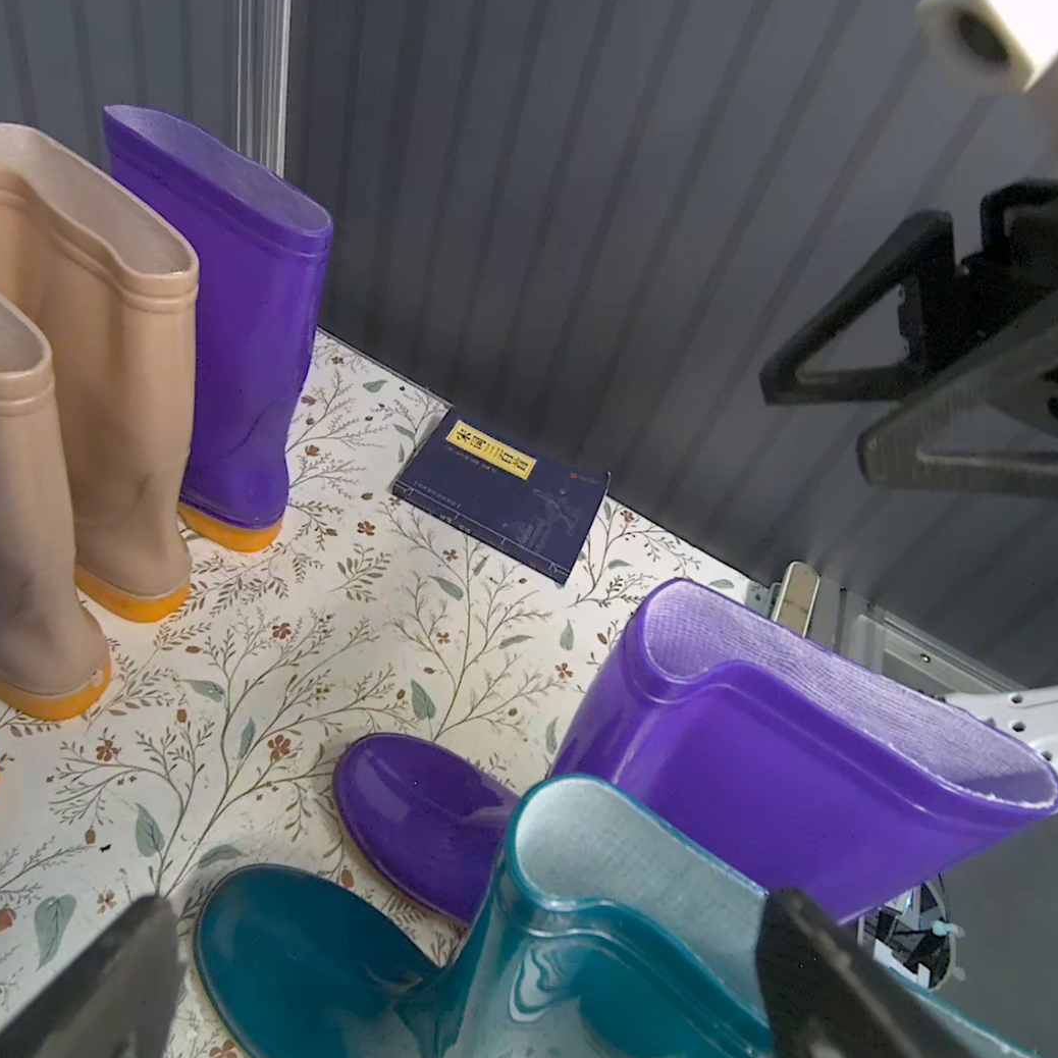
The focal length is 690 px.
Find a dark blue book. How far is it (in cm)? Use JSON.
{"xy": [508, 495], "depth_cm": 67.1}
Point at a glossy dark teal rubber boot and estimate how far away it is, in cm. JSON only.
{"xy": [589, 1030], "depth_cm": 19.8}
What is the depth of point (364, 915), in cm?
37.3
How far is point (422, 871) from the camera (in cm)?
39.3
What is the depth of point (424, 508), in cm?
64.8
